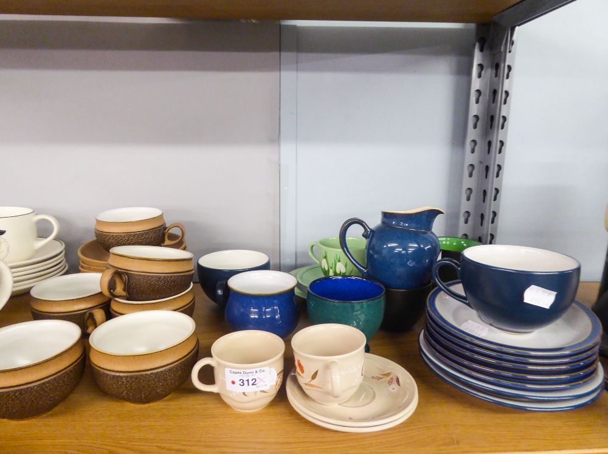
Q1. Would you mind estimating how wide the white cup located at 244,368 is in m?
A1. 0.101 m

Q2. What's the grasp width for the brown stoneware bowl located at 143,354 in m?
A2. 0.119 m

Q3. teleop here, will the blue ceramic jug fit between the pads at 0.24 m open? Reply YES or NO.
A3. YES

Q4. How far is the white saucer located at 526,344 from me, looking through this camera in m?
A4. 0.587 m

